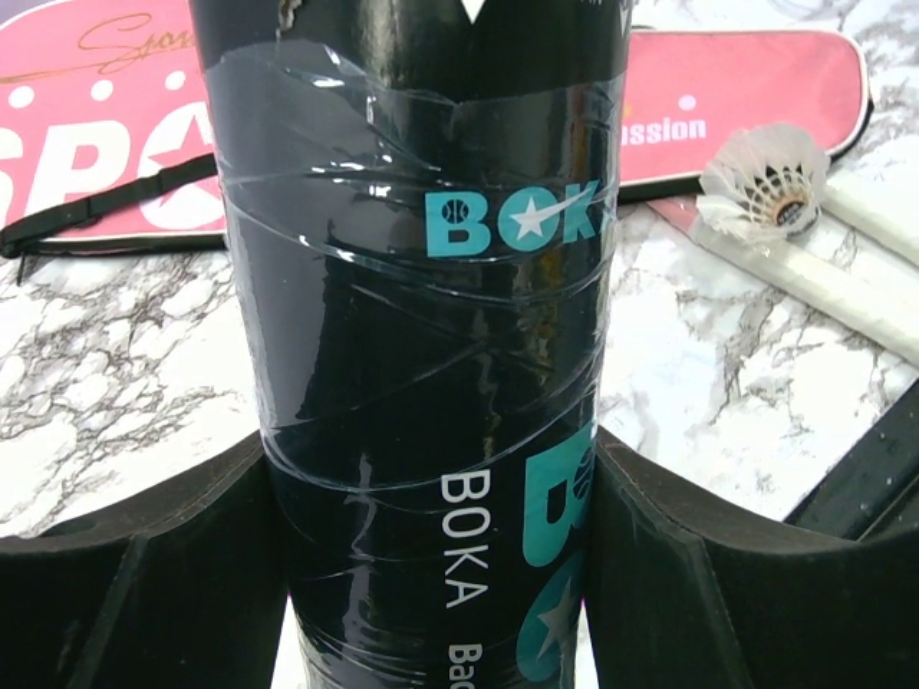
<question>State whether the dark tube at column 420, row 154 lies to the right or left of the shuttlecock at column 764, row 183 as seen in the image.
(a) left
(b) right</question>
<answer>a</answer>
<question>Is the shuttlecock at column 764, row 183 narrow enough to fit between fingers with a 100 millimetres opening?
(a) Yes
(b) No</question>
<answer>a</answer>
<question>To get the shuttlecock at column 764, row 183 over to the dark tube at column 420, row 154, would it have to move closer to the camera or farther from the camera?
(a) farther
(b) closer</question>
<answer>b</answer>
